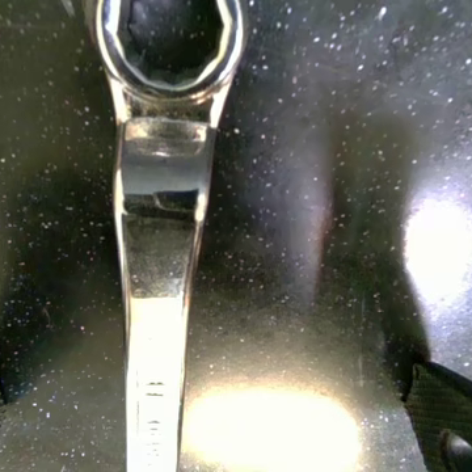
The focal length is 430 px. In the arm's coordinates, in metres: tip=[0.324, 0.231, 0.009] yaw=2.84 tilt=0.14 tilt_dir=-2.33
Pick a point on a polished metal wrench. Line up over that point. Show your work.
Polished metal wrench: pixel (167, 112)
Going straight down, the gripper lands at: (195, 392)
Gap right in the picture: about -0.004 m
Gap up in the picture: about 0.061 m
Picture right, in the arm's axes = (cos(yaw), sin(yaw)) = (cos(2.84), sin(2.84)) = (-0.955, 0.297)
Picture up, in the arm's axes = (-sin(yaw), cos(yaw)) = (-0.297, -0.955)
Move = gap right * picture right + gap up * picture up = -0.004 * (-0.955, 0.297) + 0.061 * (-0.297, -0.955) = (-0.014, -0.059) m
New position = tip + move = (0.324, 0.231) + (-0.014, -0.059) = (0.310, 0.172) m
Distance to move = sqrt((-0.014)^2 + (-0.059)^2) = 0.061 m
Lined up before moving (within 0.02 m)? 0.061 >= 0.02, so no
